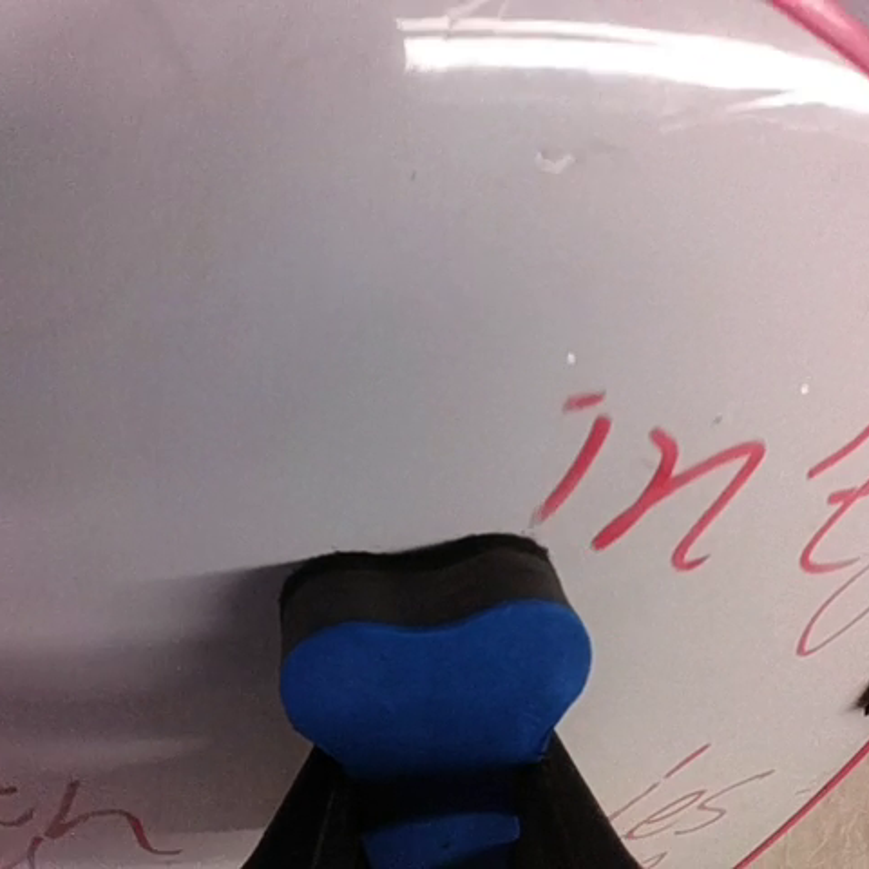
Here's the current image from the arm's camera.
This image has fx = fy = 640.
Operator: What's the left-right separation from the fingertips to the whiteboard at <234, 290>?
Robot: For the whiteboard at <234, 290>: 2.1cm left.
